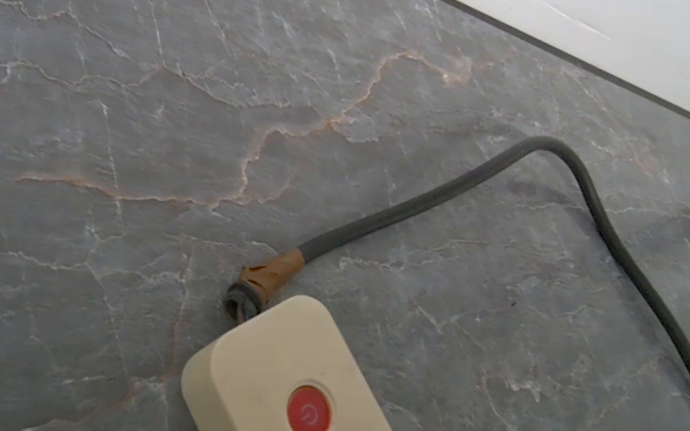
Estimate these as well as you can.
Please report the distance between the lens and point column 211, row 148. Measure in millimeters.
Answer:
195
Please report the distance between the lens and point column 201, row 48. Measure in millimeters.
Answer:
213
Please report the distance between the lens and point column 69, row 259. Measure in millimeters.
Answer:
148
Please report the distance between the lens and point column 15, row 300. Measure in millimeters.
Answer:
134
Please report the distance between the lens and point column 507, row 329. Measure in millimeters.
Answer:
249
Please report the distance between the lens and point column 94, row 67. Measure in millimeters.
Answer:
180
